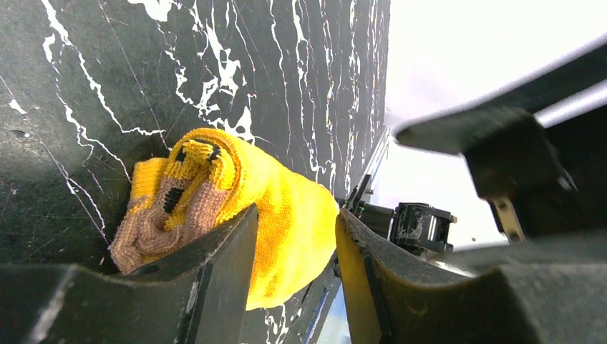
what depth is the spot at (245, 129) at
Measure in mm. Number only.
195
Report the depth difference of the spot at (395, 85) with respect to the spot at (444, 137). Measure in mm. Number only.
478
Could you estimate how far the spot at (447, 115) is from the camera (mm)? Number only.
177
